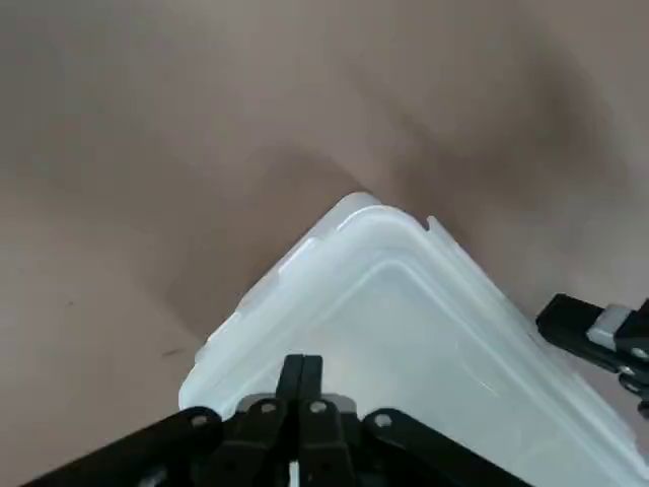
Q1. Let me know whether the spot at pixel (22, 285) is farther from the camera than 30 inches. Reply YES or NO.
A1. NO

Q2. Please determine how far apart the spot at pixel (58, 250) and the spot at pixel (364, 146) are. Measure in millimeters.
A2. 235 millimeters

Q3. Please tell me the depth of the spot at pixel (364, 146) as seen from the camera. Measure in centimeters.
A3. 26.6 centimeters

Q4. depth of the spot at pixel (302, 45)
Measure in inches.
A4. 9.8 inches

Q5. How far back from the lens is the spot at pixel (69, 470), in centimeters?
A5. 8.4 centimeters

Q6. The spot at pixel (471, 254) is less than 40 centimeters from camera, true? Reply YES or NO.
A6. YES

